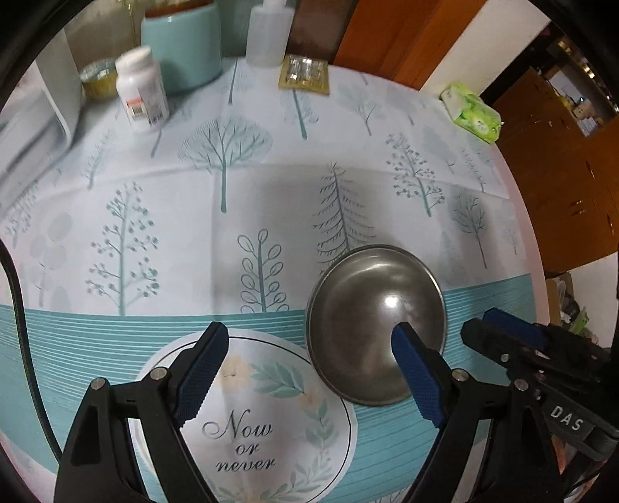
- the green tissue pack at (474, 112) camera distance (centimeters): 32
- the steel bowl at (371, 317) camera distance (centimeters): 17
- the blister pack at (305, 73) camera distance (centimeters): 27
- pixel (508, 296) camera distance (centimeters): 26
